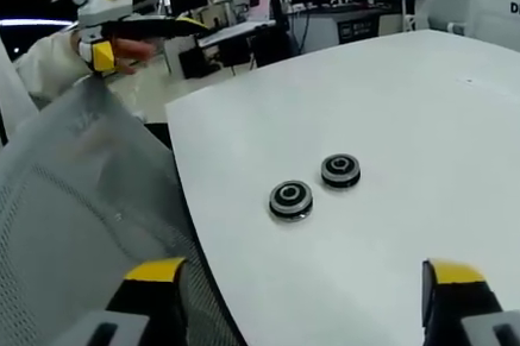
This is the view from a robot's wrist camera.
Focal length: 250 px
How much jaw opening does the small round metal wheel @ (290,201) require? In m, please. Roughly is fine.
0.04 metres
